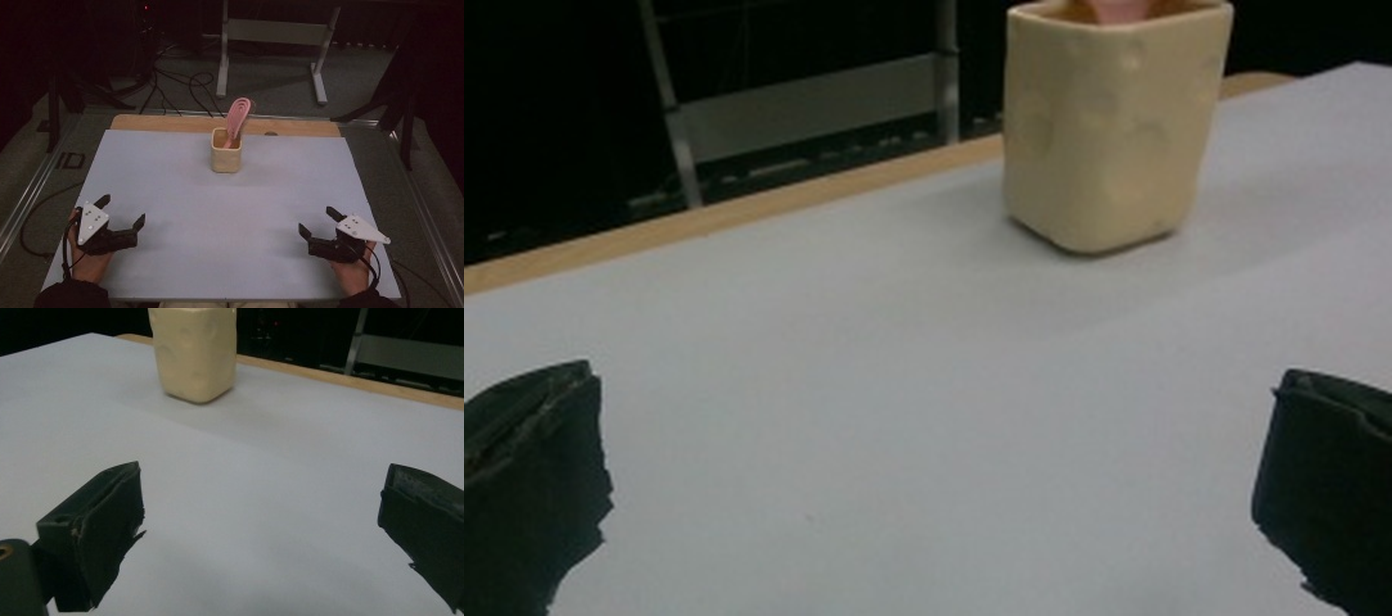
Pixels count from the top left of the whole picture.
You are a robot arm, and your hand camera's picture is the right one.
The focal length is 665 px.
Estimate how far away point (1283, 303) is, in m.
0.298
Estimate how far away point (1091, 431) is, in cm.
24.3
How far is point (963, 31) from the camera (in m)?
1.756
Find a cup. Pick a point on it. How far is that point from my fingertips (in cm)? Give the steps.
Where the fingertips would meet: pixel (923, 410), depth ≈ 11.4 cm
Cup: pixel (1115, 120), depth ≈ 29.8 cm
Ahead = object depth - fingertip depth = 29.8 - 11.4 = 18.4 cm
Right of the fingertips ≈ 10.3 cm
Down from the fingertips ≈ -11.9 cm
Distance = sqrt(ahead^2 + right^2 + down^2) = sqrt(18.4^2 + 10.3^2 + (-11.9)^2) = 24.2 cm
